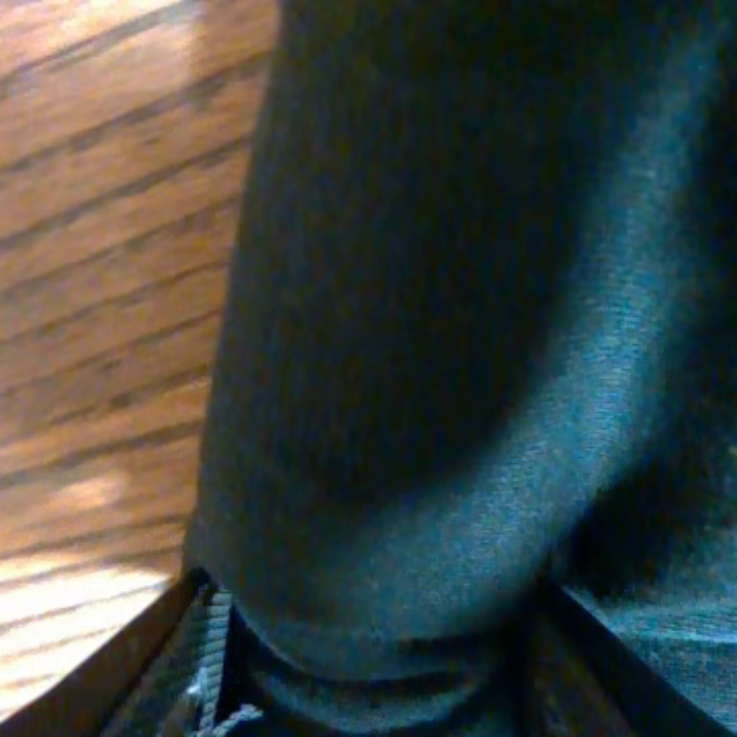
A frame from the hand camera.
Q: from the fingertips, is the black garment @ (x=623, y=344) under 7.8cm away
A: Yes
